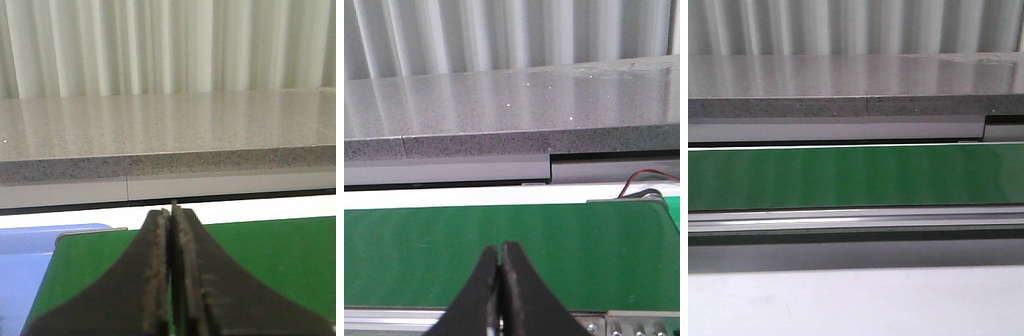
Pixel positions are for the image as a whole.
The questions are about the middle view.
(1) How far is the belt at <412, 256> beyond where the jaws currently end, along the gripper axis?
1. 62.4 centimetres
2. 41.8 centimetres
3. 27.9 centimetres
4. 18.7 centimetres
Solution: 4
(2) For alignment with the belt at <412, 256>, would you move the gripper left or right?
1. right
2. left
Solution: 2
